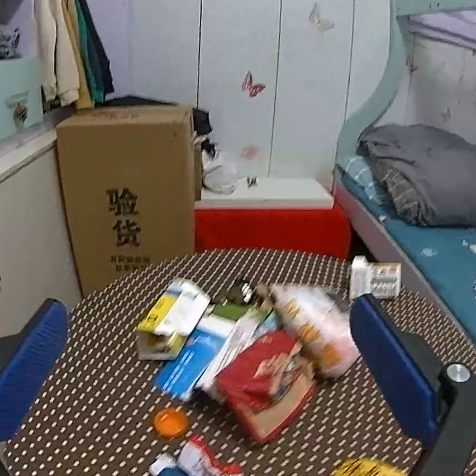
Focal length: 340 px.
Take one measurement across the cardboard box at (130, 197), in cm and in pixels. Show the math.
Actual span ≈ 46.2 cm
Endpoints: (64, 205), (194, 190)
Span in the image = √((194 - 64)² + (205 - 190)²) = 131 px
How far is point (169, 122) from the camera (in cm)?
103.3
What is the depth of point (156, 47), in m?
1.587
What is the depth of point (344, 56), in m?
1.594
